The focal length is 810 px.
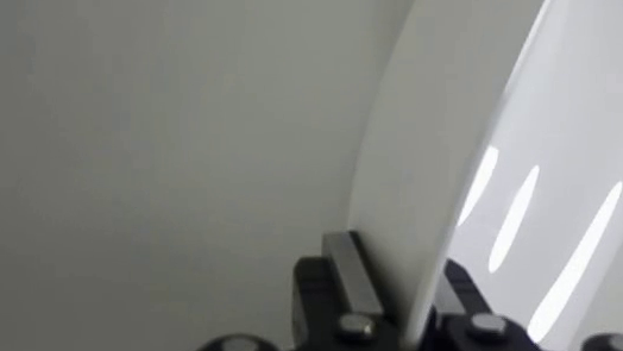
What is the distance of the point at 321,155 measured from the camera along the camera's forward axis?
0.267 metres

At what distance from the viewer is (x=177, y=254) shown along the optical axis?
0.750 feet

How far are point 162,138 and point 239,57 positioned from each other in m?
0.031

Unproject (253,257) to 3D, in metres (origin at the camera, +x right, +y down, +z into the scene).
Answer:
(-0.019, 0.026, 0.260)

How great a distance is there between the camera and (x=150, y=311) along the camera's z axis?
0.755ft

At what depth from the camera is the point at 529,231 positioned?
26.3 centimetres

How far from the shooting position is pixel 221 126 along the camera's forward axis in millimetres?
222

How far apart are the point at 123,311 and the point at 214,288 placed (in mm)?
37

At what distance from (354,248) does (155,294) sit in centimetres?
8.4

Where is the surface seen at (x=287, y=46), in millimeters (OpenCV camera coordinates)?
(-7, -36, 230)

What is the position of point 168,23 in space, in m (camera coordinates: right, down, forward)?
(-0.034, -0.036, 0.192)

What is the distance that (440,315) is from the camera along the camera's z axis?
5.58 inches

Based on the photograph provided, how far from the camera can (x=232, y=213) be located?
242 mm

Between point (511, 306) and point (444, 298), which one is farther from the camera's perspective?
point (511, 306)

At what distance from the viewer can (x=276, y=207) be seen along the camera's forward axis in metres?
0.258

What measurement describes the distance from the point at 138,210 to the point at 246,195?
0.140 ft

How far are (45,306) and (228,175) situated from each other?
0.212 ft

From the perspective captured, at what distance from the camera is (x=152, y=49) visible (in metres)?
0.191

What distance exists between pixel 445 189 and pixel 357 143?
0.459 ft
